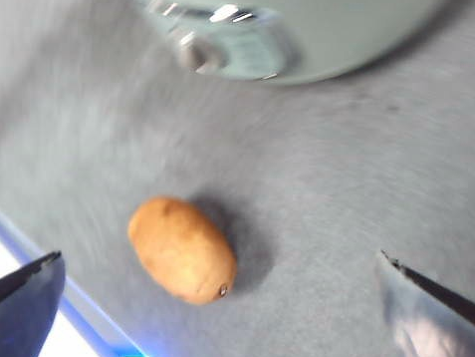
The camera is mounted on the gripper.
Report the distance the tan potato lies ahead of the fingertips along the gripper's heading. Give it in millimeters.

To be level with the tan potato, the gripper must still advance 154 millimetres.

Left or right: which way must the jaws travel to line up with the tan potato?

Compared with the jaws, the tan potato is off to the left.

